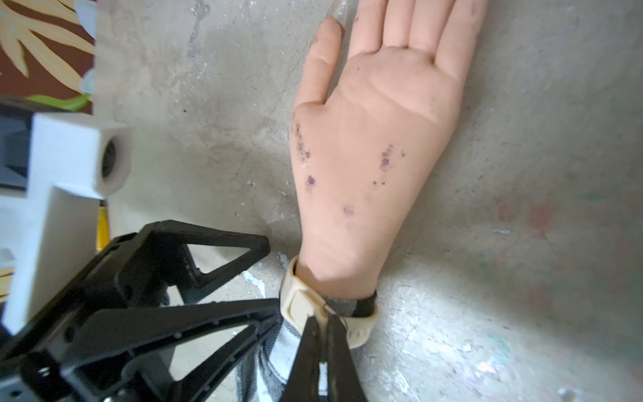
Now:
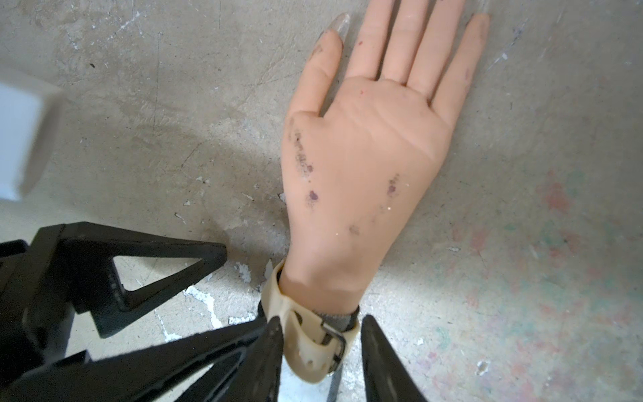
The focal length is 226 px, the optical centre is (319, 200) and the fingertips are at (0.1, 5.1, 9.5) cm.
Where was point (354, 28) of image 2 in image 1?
[354, 8]
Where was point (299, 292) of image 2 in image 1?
[307, 274]
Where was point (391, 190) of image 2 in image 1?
[384, 163]
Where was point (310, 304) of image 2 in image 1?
[315, 285]
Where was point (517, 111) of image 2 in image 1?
[589, 27]
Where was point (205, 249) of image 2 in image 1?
[250, 240]
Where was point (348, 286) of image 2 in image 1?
[350, 269]
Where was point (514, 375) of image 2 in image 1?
out of view
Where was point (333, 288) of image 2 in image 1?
[336, 271]
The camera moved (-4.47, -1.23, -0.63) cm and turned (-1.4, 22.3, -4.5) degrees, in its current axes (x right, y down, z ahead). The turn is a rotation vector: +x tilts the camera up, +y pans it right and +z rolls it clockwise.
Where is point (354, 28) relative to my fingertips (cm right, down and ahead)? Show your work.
Same point in image 1: (354, 8)
Lens distortion: small
With the camera's turn undone = (354, 8) rotated by (1.4, -22.3, 4.5) degrees = (281, -2)
Disparity in x = 281 − 354 = -73 px
Pixels from centre = 281 − 319 = -38 px
Depth = (focal length × move right − pixels from centre × move ahead) ÷ disparity = (226 × (-4.47) − (-38) × (-0.63)) ÷ (-73) = (-1010.22 − 23.94) ÷ (-73) = -1034.16 ÷ (-73) = 14.2 cm
Right of the camera ≈ 2.2 cm
Down from the camera ≈ -10.1 cm
From the fingertips = (right, down, depth) − fingertips = (2.2, -10.1, 14.2) − (0.1, 5.1, 9.5) = (2.1, -15.2, 4.7) cm
If I closed now, would that point be between the fingertips? no
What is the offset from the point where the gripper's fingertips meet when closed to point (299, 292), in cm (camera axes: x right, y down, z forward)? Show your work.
Same point in image 1: (307, 274)
Lens distortion: small
With the camera's turn undone = (307, 274) rotated by (1.4, -22.3, 4.5) degrees = (206, 271)
Disparity in x = 206 − 299 = -93 px
Pixels from centre = 206 − 319 = -113 px
Depth = (focal length × move right − pixels from centre × move ahead) ÷ disparity = (226 × (-4.47) − (-113) × (-0.63)) ÷ (-93) = (-1010.22 − 71.19) ÷ (-93) = -1081.41 ÷ (-93) = 11.6 cm
Right of the camera ≈ -1.0 cm
Down from the camera ≈ 4.4 cm
From the fingertips = (right, down, depth) − fingertips = (-1.0, 4.4, 11.6) − (0.1, 5.1, 9.5) = (-1.1, -0.7, 2.1) cm
If I closed now, would that point be between the fingertips? no
